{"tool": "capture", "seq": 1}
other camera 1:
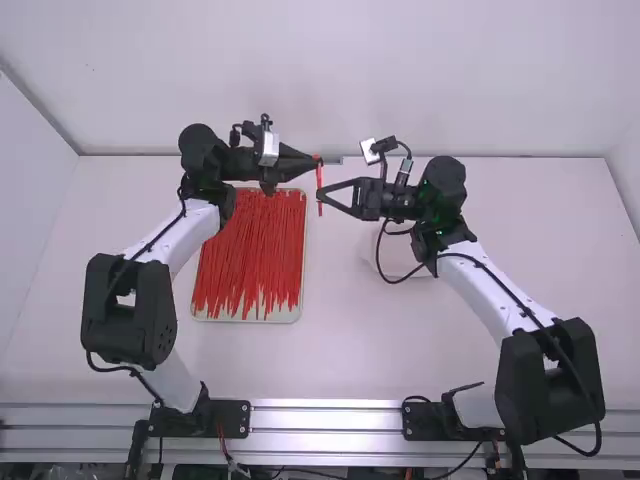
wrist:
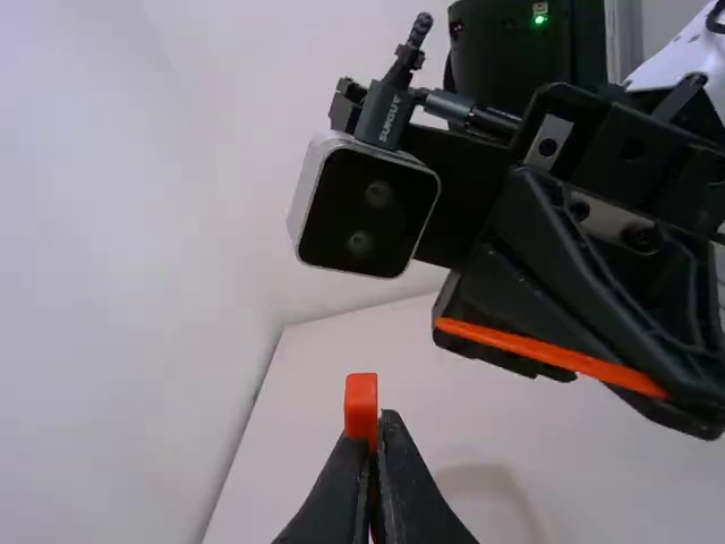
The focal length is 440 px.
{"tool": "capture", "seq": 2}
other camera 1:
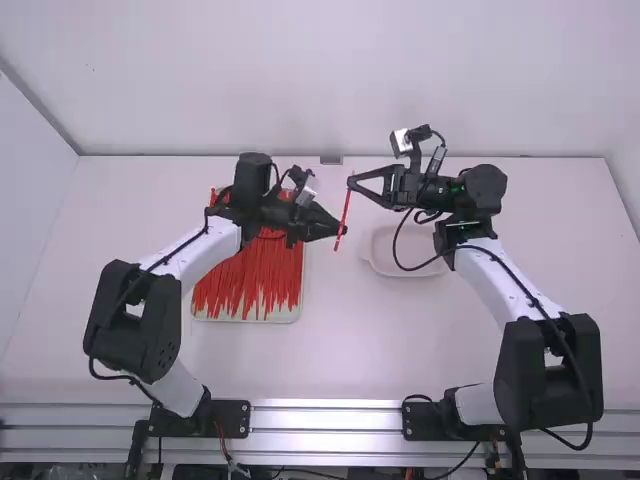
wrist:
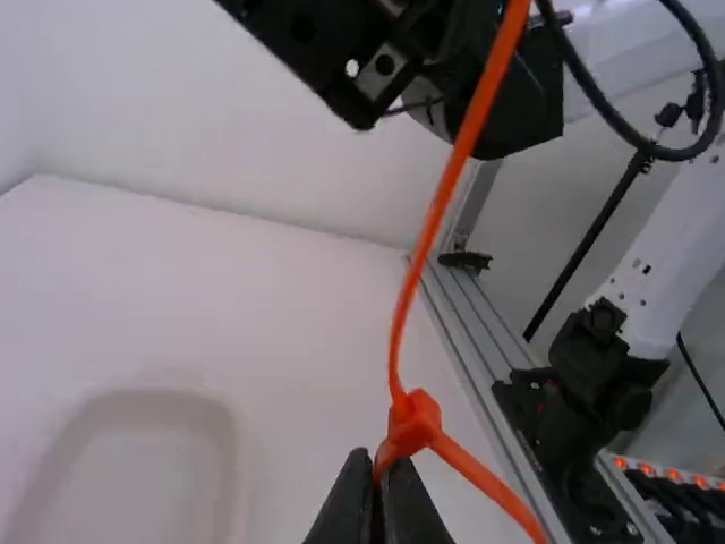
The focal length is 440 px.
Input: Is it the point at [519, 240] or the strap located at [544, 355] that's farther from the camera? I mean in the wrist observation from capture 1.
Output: The point at [519, 240]
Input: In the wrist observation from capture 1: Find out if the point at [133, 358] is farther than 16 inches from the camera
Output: Yes
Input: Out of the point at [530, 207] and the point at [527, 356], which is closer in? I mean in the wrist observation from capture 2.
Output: The point at [527, 356]
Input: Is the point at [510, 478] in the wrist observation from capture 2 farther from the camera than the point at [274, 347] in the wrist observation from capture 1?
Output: No
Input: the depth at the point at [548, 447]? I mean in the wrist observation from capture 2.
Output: 17.3 inches
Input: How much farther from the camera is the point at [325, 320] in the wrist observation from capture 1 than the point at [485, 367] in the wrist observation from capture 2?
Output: 17.3 inches
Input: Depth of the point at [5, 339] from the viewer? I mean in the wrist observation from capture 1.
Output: 15.3 inches
